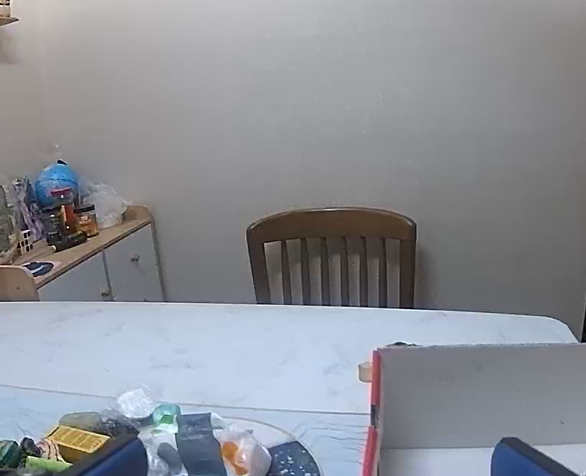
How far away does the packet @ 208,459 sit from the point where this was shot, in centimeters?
45.2 centimeters
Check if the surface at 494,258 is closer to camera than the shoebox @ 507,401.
nope
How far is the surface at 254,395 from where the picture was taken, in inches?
24.1 inches
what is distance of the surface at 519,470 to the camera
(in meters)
0.102 meters
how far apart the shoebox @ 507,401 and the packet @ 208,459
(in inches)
11.1 inches
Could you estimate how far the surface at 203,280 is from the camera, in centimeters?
164.9 centimeters
